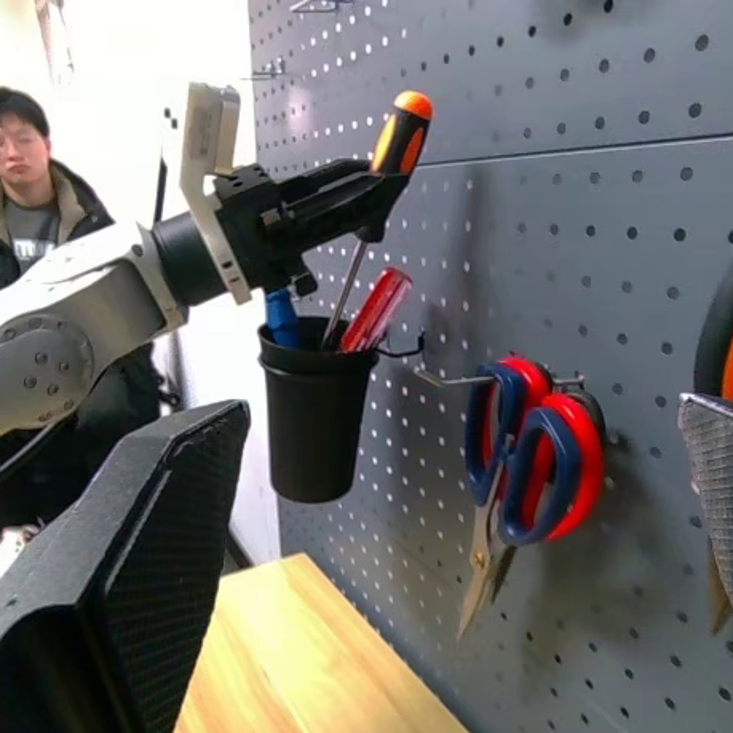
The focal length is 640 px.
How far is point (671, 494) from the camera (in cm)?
29.1
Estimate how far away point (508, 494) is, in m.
0.322
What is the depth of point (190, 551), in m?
0.077
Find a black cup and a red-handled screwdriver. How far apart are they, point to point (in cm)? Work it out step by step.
Black cup: pixel (316, 419), depth: about 42.6 cm
Red-handled screwdriver: pixel (374, 310), depth: about 41.6 cm
Difference across the image: about 8.2 cm
Depth difference = 42.6 - 41.6 = 1.0 cm
Distance = sqrt(difference across the image^2 + depth difference^2) = sqrt(8.2^2 + 1.0^2) = 8.3 cm
